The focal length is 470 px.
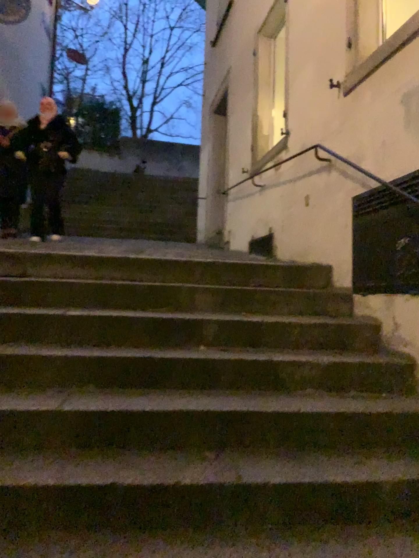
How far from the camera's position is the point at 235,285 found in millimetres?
2998

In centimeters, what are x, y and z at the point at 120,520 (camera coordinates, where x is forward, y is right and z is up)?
(153, -29, -81)

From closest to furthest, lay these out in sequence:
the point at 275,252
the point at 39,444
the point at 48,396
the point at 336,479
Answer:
the point at 336,479 < the point at 39,444 < the point at 48,396 < the point at 275,252

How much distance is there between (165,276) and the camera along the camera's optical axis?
9.96 feet

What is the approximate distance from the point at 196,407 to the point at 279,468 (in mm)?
406

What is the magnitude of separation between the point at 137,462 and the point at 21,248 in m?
1.78

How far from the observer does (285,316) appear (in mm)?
2662

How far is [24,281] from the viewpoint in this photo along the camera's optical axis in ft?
8.98

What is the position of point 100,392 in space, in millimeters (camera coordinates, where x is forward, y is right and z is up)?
(1992, -461, -509)

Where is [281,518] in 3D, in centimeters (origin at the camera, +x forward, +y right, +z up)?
(158, 25, -83)

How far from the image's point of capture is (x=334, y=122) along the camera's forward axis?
3264mm

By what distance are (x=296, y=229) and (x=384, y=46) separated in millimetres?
1518

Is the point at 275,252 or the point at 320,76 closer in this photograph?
the point at 320,76

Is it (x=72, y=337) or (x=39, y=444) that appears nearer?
(x=39, y=444)

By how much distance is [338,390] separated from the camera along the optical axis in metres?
2.19

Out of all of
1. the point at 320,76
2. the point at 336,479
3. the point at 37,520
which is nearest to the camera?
the point at 37,520

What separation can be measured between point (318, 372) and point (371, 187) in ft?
3.77

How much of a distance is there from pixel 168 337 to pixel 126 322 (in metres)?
0.25

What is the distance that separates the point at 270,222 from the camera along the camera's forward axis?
4535 millimetres

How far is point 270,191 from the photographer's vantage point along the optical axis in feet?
15.0

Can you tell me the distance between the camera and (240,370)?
2.27 m

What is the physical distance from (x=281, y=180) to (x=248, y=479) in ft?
10.2

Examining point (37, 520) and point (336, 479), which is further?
point (336, 479)
